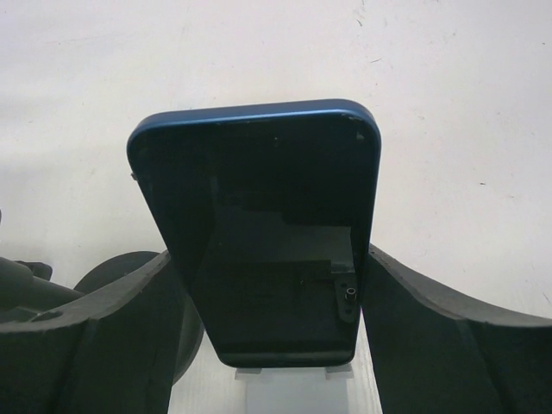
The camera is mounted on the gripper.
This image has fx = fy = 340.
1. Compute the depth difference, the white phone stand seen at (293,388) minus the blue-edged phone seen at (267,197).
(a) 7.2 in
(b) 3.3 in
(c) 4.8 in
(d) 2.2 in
(c)
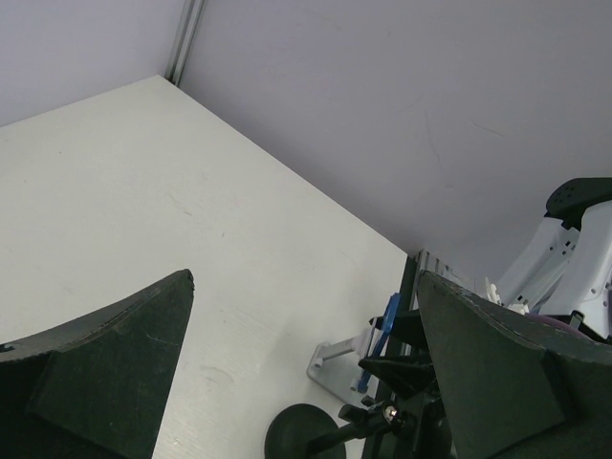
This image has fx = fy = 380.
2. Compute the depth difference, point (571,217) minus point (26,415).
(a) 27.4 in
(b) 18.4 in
(b)
